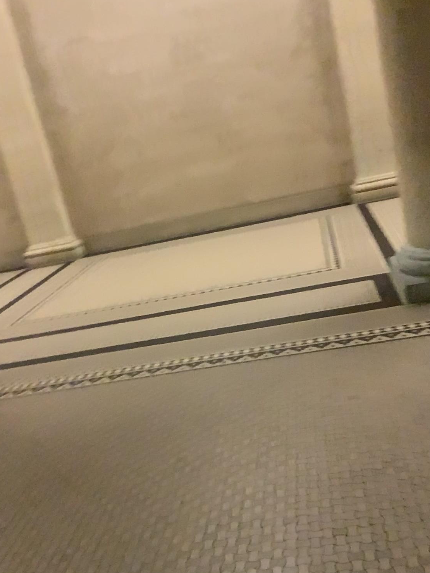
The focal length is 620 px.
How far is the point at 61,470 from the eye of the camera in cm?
275

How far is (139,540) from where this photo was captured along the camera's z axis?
214 centimetres

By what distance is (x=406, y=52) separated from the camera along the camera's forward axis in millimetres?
3545

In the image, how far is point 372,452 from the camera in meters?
2.36

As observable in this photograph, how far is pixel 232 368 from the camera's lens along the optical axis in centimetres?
345

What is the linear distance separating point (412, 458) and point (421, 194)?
6.45 ft

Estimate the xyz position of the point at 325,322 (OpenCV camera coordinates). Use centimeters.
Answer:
(68, 22, 384)

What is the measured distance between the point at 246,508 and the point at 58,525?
0.73 metres

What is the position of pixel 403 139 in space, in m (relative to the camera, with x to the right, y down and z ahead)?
(1.12, -0.88, 3.70)

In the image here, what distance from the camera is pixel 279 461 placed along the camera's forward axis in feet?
8.00

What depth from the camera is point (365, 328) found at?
11.7 ft

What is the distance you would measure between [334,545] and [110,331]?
2.97 metres

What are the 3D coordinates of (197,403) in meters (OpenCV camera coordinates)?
(-0.09, 0.59, 3.12)

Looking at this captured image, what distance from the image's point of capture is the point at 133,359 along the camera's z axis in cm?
395

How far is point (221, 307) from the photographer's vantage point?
4580 mm
